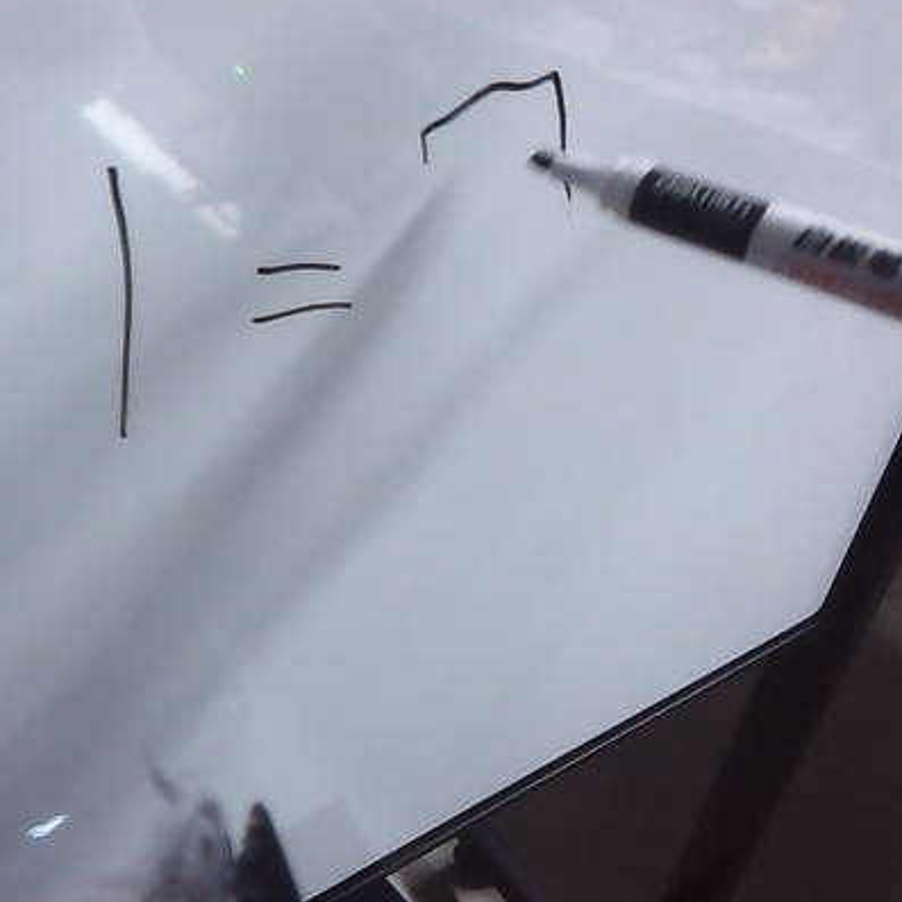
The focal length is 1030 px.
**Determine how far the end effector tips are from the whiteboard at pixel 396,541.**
Distance is 25.4 centimetres.

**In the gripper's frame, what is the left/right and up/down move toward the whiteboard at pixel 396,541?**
It's 3.0 centimetres right and 12.1 centimetres down.

